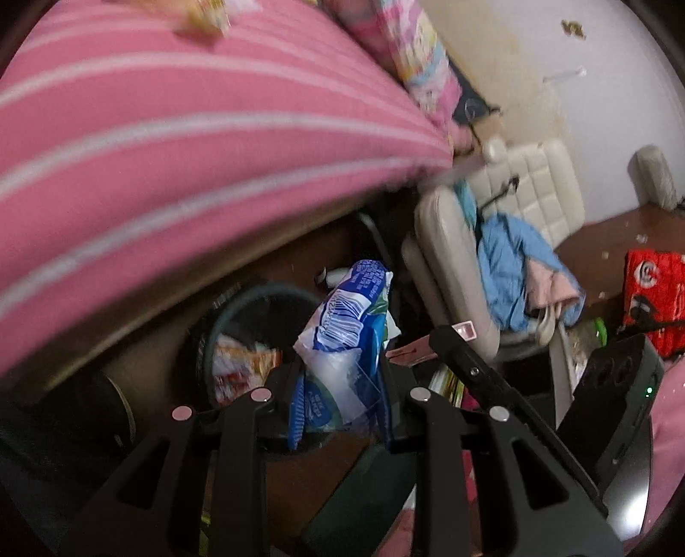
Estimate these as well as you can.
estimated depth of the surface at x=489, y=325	63.5 cm
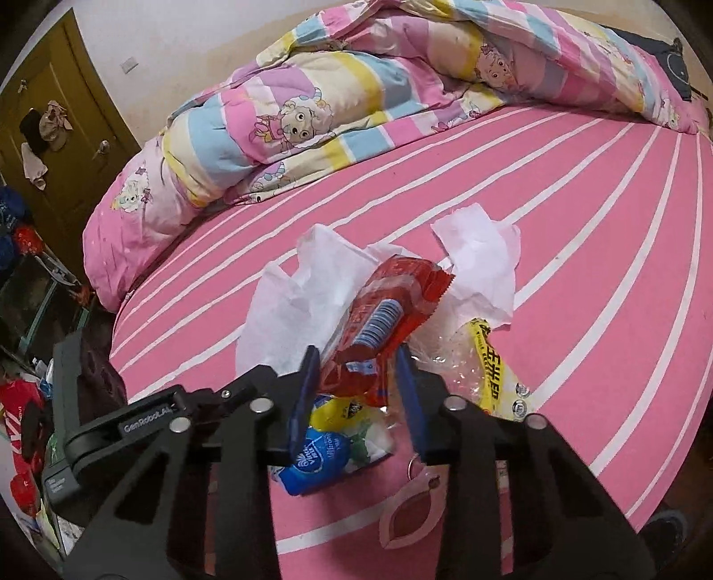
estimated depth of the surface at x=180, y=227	43.7 cm
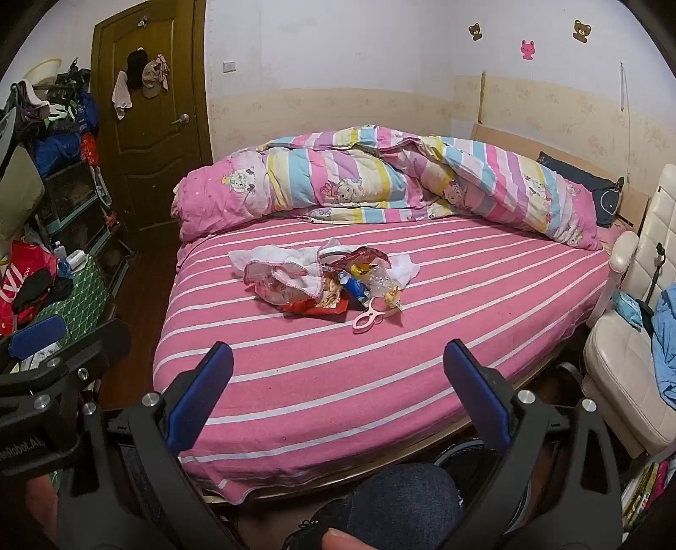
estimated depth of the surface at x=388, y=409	37.3 cm
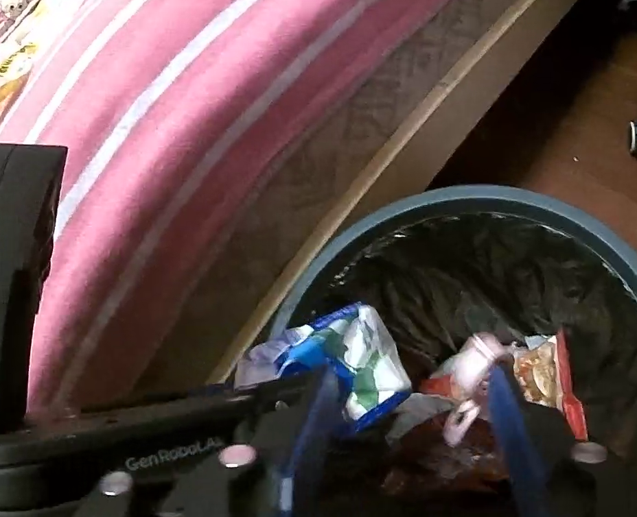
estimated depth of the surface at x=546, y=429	7.7 cm
